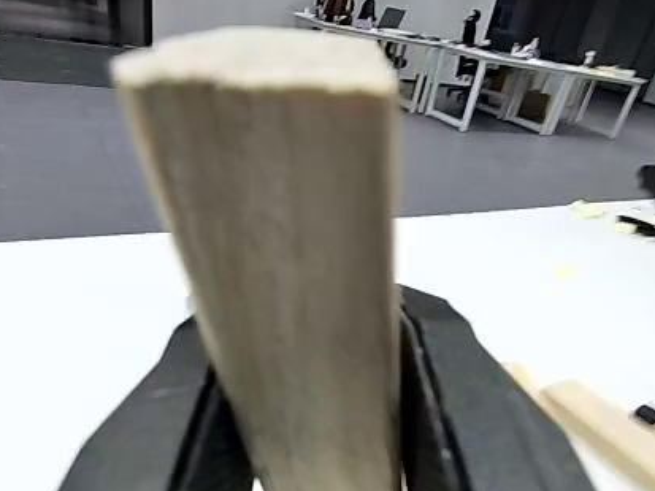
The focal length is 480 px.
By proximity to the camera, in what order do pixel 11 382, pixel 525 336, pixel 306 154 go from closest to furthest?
pixel 306 154, pixel 11 382, pixel 525 336

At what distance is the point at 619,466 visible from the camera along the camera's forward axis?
0.28 metres

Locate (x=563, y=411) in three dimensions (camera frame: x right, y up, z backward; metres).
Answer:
(0.159, -0.111, -0.305)

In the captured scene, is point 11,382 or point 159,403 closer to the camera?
point 159,403

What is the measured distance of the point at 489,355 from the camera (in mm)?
64

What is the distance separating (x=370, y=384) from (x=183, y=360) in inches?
1.02

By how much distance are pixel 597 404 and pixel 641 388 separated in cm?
6.9

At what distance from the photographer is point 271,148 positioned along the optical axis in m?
0.05

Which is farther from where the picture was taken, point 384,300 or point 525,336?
point 525,336

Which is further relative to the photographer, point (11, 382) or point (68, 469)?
point (11, 382)

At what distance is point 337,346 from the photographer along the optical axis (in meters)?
0.06

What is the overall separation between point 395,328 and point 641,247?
2.297 ft

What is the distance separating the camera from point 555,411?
309 mm

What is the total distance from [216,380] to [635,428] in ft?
1.11

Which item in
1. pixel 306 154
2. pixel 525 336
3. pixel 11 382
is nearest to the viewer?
pixel 306 154

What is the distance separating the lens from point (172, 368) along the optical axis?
0.07m

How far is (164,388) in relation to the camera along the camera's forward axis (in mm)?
62

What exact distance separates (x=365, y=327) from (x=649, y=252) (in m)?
0.70

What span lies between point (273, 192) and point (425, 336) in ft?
0.10

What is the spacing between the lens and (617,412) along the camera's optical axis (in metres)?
0.31

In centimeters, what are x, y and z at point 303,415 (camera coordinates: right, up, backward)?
(-0.3, -2.4, -6.5)

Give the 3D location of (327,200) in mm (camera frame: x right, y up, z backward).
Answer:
(0, 5, -55)

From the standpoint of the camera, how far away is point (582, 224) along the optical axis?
0.67 meters
